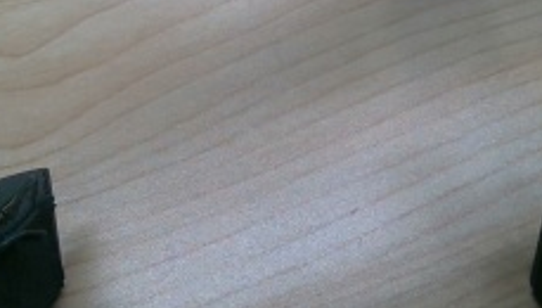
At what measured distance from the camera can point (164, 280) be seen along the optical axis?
96 millimetres

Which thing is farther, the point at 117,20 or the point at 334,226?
the point at 117,20

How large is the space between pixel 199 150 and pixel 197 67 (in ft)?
0.071

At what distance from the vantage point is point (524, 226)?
4.10 inches

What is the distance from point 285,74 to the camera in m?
0.119

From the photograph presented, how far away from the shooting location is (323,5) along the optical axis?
130mm

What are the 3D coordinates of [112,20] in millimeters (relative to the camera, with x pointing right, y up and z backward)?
(-39, 32, -125)

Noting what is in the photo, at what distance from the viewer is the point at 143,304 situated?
93mm

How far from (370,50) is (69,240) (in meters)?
0.079

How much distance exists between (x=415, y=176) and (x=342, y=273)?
0.027 meters

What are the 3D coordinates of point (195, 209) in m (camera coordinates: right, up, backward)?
(-0.015, -0.011, -0.103)

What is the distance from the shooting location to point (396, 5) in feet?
0.428

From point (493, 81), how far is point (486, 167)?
0.022 m

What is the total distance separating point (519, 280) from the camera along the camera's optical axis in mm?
99

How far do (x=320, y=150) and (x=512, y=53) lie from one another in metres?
0.053

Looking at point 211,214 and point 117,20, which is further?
point 117,20

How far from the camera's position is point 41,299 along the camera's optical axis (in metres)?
0.079

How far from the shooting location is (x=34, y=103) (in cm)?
11.3

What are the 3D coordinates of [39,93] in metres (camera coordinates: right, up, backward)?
(-0.053, 0.014, -0.115)
